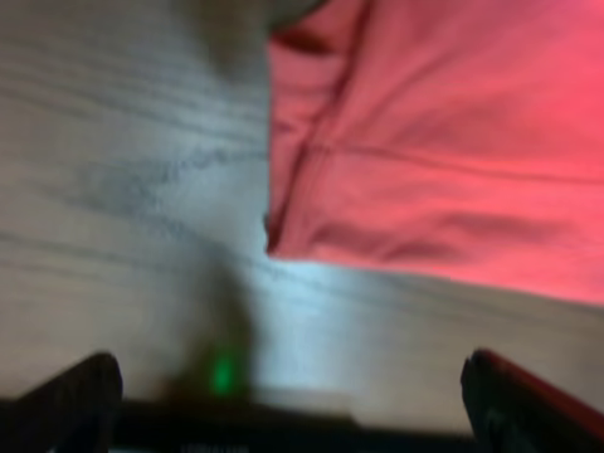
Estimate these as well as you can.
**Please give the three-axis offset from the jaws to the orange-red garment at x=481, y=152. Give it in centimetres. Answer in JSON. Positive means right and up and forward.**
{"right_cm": 8.4, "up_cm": 2.3, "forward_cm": 10.5}

